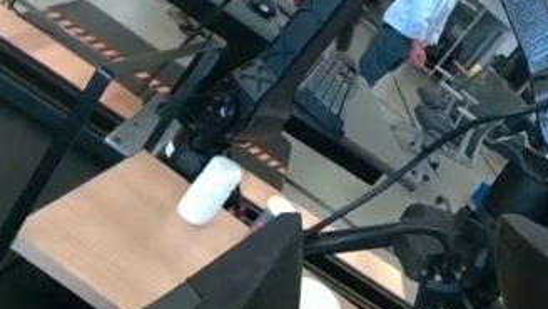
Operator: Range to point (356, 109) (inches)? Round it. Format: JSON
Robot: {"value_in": 44}
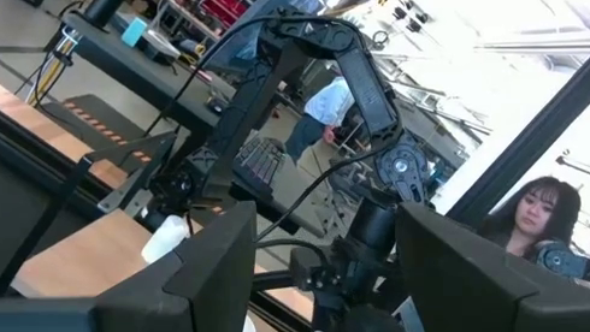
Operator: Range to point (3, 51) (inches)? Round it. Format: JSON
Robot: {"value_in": 103}
